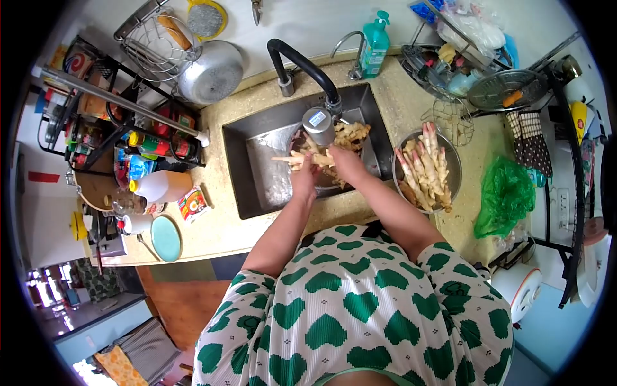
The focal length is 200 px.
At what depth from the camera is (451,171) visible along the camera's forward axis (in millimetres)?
652

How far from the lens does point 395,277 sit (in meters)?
0.23

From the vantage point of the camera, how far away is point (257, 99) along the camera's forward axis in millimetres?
645

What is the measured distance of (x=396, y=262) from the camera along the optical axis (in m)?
0.28

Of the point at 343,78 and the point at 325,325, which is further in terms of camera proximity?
the point at 343,78

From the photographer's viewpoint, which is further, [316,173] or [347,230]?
[316,173]

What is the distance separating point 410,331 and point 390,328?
2.4cm

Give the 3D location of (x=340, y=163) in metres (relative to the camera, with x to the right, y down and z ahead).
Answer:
(0.069, -0.055, 0.519)

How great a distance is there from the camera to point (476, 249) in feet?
1.86

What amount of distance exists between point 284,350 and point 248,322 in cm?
7.7

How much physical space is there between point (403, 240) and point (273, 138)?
704 mm

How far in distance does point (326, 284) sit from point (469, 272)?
219 millimetres

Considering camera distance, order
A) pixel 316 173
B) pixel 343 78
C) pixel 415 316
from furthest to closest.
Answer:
pixel 343 78, pixel 316 173, pixel 415 316

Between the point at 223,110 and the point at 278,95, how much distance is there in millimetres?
222

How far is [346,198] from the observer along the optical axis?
0.62 metres

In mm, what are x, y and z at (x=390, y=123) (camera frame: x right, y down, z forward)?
(255, -203, 613)

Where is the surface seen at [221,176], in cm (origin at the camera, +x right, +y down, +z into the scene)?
(-32.4, -2.6, 64.0)

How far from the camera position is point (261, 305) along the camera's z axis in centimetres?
25.5

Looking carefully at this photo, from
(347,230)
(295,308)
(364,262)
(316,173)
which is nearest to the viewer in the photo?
(295,308)

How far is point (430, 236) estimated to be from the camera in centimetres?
33.3

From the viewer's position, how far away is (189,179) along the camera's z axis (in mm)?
643

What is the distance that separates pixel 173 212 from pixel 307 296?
0.70 meters
